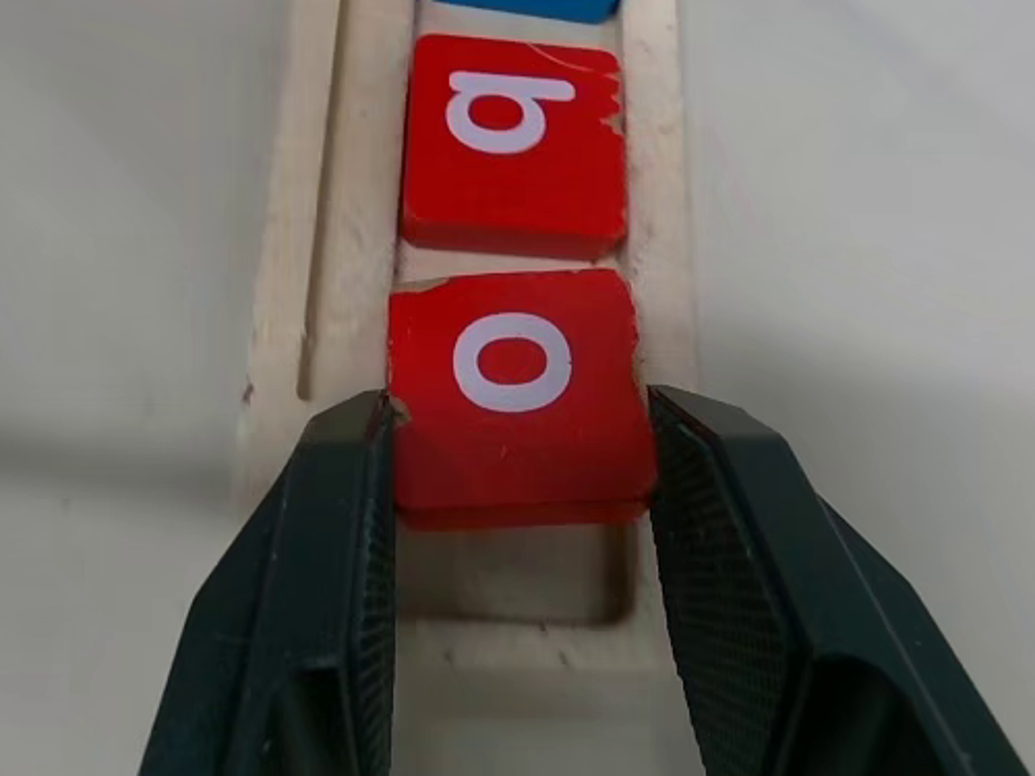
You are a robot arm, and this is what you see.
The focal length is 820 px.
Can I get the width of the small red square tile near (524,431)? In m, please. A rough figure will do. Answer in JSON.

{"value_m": 0.03}

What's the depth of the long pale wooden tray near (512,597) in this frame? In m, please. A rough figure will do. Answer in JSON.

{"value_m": 0.10}

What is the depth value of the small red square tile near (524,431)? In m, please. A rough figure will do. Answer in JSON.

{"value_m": 0.09}

